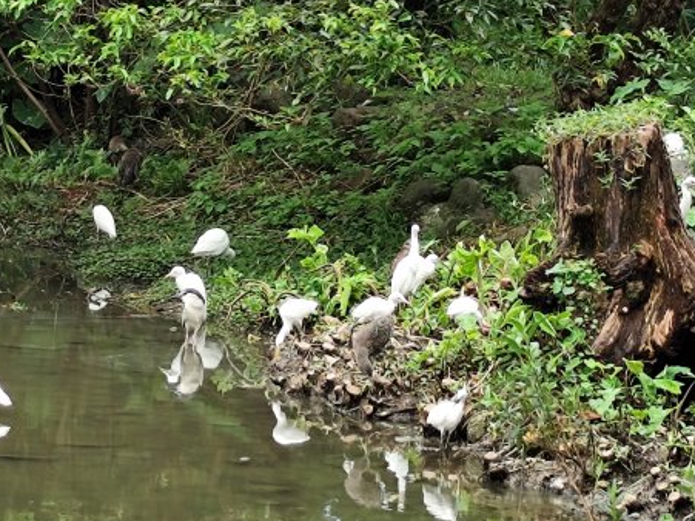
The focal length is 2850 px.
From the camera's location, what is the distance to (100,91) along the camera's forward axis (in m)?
25.9

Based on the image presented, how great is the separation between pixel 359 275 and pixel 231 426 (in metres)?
3.51

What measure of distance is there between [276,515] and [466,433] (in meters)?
2.42

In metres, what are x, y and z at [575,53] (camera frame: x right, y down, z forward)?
(1.52, -1.38, 19.06)

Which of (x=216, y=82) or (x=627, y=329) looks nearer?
(x=627, y=329)

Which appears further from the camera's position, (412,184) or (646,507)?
(412,184)

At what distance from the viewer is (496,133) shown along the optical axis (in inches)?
866

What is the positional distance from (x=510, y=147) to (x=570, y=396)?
851 cm

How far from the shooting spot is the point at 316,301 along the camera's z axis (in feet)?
57.4

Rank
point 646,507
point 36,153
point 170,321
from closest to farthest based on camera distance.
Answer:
point 646,507
point 170,321
point 36,153

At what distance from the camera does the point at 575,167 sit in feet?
43.5

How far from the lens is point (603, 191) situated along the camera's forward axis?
13.2 m

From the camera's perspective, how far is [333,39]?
18.5 meters

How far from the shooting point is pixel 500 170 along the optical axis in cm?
2107

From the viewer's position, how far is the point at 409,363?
14837 millimetres

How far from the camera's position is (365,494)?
12.3 m

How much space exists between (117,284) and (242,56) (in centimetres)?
290

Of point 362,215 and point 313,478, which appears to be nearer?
point 313,478

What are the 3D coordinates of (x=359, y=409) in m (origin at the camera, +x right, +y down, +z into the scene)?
(0.06, 0.77, 14.78)

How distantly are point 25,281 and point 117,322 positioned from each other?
306cm

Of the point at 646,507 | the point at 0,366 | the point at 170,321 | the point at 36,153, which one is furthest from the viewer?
the point at 36,153

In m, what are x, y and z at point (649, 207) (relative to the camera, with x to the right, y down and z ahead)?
(1.38, -0.24, 13.02)

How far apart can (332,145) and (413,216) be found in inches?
131
